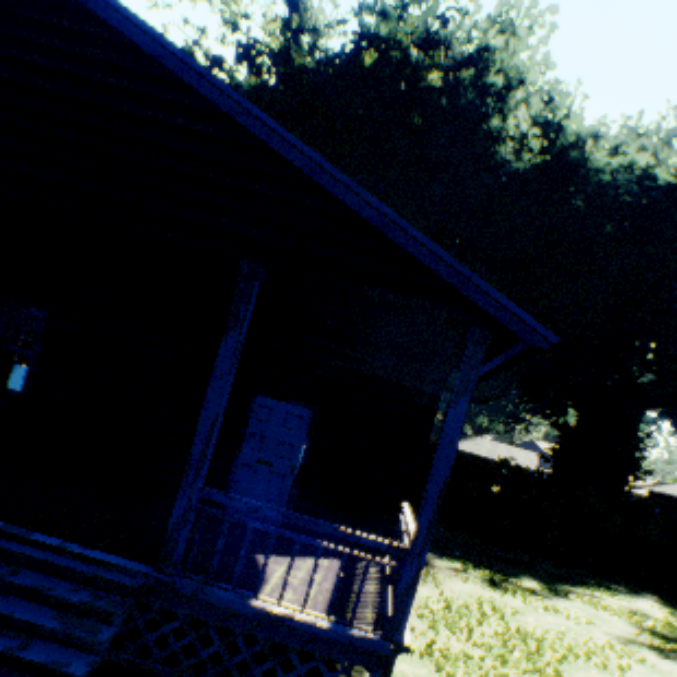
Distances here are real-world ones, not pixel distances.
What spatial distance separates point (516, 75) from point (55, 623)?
43.2 meters

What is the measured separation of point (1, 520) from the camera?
7851mm

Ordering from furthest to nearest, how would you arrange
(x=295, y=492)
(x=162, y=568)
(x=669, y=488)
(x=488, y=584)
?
(x=669, y=488)
(x=488, y=584)
(x=295, y=492)
(x=162, y=568)

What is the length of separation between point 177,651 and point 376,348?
6191 mm

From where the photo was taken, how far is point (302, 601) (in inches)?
309

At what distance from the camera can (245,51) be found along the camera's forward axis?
122 feet

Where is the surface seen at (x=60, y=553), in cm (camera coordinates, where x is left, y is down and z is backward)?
(291, 227, -716)

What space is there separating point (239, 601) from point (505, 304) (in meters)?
4.01

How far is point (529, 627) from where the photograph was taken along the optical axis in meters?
14.0

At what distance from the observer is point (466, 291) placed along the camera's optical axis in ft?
22.4

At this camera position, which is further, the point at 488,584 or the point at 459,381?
the point at 488,584

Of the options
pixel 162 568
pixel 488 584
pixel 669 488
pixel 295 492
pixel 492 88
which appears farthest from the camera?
pixel 669 488

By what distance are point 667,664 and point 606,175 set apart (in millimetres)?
29130

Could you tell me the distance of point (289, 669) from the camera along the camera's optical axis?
821cm

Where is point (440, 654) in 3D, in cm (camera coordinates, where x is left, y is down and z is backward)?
(-163, 503, -1050)

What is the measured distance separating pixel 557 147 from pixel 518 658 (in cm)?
3514

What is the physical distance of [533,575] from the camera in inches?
855

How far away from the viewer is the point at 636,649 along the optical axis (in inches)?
581

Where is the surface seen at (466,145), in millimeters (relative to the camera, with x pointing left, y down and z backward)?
(-7583, -11035, -42724)

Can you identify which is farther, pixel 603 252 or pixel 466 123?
pixel 466 123

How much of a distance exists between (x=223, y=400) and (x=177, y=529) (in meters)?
1.44

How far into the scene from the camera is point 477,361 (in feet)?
23.8
